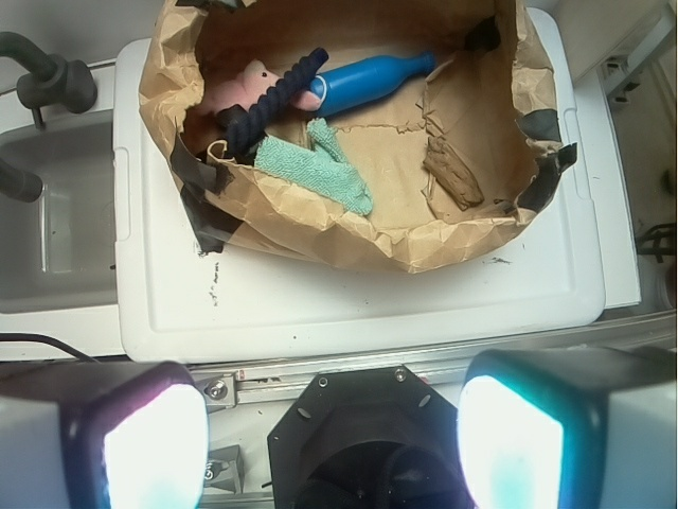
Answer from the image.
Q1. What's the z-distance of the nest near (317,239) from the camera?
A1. The depth is 19.4 centimetres.

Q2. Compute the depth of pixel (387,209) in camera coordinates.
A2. Maybe 30.6 centimetres.

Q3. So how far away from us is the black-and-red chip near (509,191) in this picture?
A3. There isn't a black-and-red chip in this view.

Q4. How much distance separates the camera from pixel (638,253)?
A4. Roughly 30.0 centimetres.

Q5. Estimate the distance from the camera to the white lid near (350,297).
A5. It's about 29.9 centimetres away.

